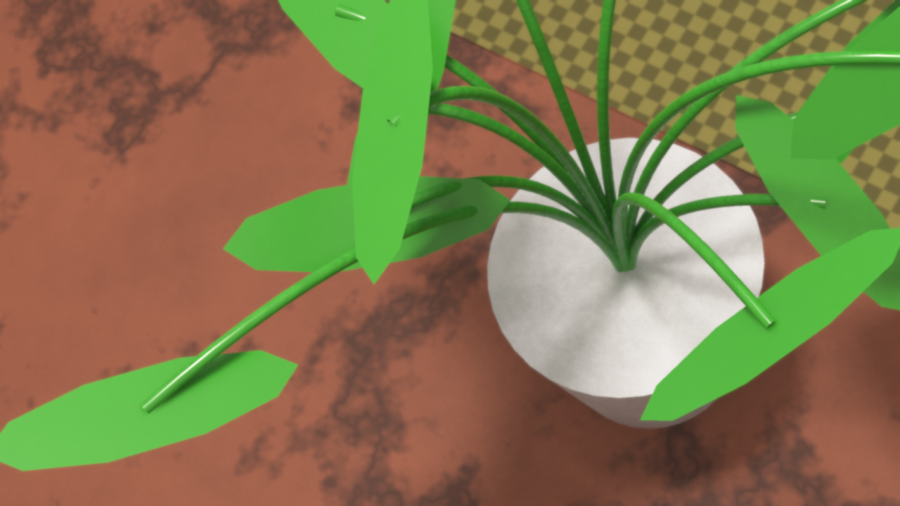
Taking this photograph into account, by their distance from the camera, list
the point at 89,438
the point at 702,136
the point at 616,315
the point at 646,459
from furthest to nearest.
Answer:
the point at 702,136, the point at 646,459, the point at 616,315, the point at 89,438

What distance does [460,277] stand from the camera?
0.883 m

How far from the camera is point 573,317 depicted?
2.511 feet

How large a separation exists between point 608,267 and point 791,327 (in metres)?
0.203

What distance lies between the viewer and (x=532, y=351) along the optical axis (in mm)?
764

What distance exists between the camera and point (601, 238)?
0.731 metres

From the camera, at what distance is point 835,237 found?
2.202ft

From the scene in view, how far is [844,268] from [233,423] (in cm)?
37.7

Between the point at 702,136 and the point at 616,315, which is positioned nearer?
the point at 616,315

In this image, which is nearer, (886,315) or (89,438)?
(89,438)

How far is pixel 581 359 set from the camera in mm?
759

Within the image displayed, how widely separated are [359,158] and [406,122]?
18mm

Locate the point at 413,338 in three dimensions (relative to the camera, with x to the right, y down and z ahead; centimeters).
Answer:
(-1.6, 3.7, 87.8)

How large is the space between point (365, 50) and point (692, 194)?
18.2cm

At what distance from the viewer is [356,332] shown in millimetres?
884

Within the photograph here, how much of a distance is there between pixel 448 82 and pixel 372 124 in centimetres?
34.9

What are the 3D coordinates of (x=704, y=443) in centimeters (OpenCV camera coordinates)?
(10.4, 7.8, 83.5)

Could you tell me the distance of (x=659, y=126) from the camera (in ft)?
2.098

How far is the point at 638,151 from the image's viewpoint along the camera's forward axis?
26.02 inches

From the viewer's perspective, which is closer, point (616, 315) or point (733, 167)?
point (616, 315)

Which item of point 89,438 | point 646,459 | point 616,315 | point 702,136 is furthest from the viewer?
point 702,136

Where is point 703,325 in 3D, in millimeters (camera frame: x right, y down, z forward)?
(94, 27, 754)

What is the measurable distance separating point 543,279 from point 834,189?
0.138m
